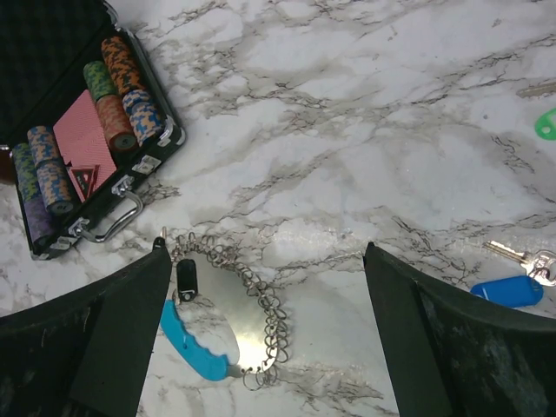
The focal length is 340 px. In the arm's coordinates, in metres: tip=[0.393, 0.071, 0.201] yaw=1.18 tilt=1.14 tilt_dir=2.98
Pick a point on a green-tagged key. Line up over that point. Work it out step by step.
Green-tagged key: pixel (541, 126)
Spot straight below the gripper: (364, 269)
Error right in the picture ≈ 0.148 m
Error up in the picture ≈ 0.106 m
Picture right, in the arm's axes = (cos(yaw), sin(yaw)) = (cos(1.18), sin(1.18)) = (0.381, 0.925)
Picture up, in the arm's axes = (-sin(yaw), cos(yaw)) = (-0.925, 0.381)
Move = error right × picture right + error up × picture up = 0.148 × (0.381, 0.925) + 0.106 × (-0.925, 0.381) = (-0.042, 0.177) m
Goal = tip + move = (0.393, 0.071) + (-0.042, 0.177) = (0.351, 0.248) m
Length of the move = √((-0.042)² + 0.177²) = 0.182 m
Already lined up (within 0.02 m)? 0.182 ≥ 0.02, so no
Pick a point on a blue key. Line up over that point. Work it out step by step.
Blue key: pixel (516, 291)
Spot straight below the gripper: (364, 269)
Error right in the picture ≈ 0.114 m
Error up in the picture ≈ -0.020 m
Picture right, in the arm's axes = (cos(yaw), sin(yaw)) = (cos(1.18), sin(1.18)) = (0.381, 0.925)
Picture up, in the arm's axes = (-sin(yaw), cos(yaw)) = (-0.925, 0.381)
Move = error right × picture right + error up × picture up = 0.114 × (0.381, 0.925) + (-0.020) × (-0.925, 0.381) = (0.062, 0.098) m
Goal = tip + move = (0.393, 0.071) + (0.062, 0.098) = (0.455, 0.169) m
Length of the move = √(0.062² + 0.098²) = 0.116 m
Already lined up (within 0.02 m)? 0.116 ≥ 0.02, so no
